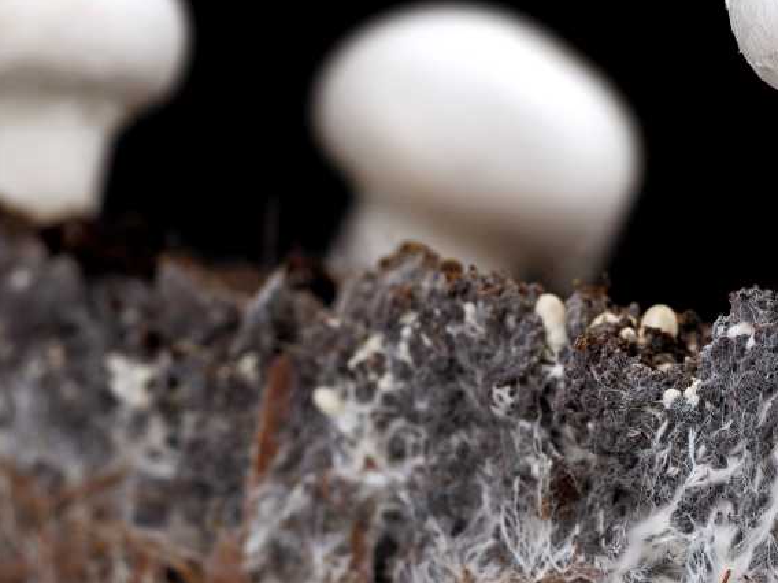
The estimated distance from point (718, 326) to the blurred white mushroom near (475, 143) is fourteen centimetres.
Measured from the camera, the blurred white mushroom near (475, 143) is thirty-seven centimetres away.
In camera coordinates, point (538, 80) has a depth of thirty-eight centimetres.
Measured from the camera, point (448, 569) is twenty-five centimetres away.
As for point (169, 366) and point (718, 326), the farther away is point (169, 366).
